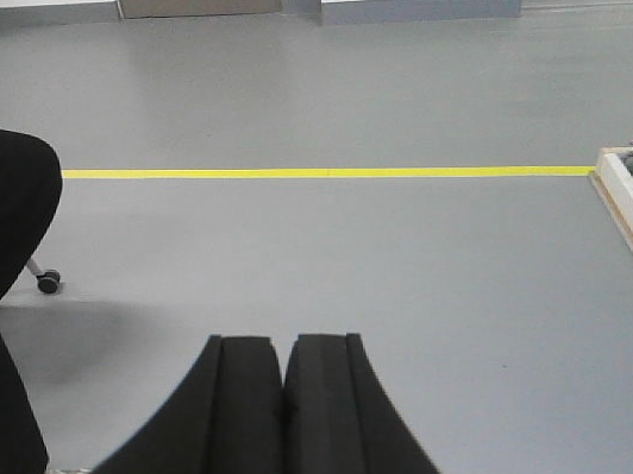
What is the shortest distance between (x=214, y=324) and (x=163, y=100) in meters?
1.339

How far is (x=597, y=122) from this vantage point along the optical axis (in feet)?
6.470

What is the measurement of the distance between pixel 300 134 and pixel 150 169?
1.726 ft

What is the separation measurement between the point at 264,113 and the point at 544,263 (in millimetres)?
1184

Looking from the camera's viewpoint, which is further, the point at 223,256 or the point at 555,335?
the point at 223,256

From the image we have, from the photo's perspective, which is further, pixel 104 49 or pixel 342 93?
pixel 104 49

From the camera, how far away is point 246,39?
2.878 meters

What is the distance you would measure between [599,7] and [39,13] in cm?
295.8

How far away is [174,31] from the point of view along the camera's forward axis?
10.023ft

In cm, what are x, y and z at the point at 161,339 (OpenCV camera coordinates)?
(-34.7, 22.9, 130.6)

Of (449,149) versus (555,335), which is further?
(449,149)

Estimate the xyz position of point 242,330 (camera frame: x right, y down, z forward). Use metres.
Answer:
(-0.162, 0.205, 1.282)

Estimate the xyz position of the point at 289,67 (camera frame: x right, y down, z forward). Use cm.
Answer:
(-11.6, -74.2, 254.8)

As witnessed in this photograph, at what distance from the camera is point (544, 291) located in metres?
1.360

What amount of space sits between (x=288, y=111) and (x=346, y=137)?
0.317 meters

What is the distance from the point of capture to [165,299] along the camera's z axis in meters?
1.408

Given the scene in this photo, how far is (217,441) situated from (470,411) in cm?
109.9

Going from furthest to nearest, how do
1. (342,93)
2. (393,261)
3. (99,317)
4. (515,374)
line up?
(342,93) → (393,261) → (99,317) → (515,374)

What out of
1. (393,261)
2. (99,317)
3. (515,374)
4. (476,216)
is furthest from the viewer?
(476,216)

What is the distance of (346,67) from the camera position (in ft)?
8.203

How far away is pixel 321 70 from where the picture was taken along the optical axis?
249.6 centimetres

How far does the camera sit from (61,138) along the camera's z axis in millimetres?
2147

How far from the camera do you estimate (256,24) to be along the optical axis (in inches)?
119.58
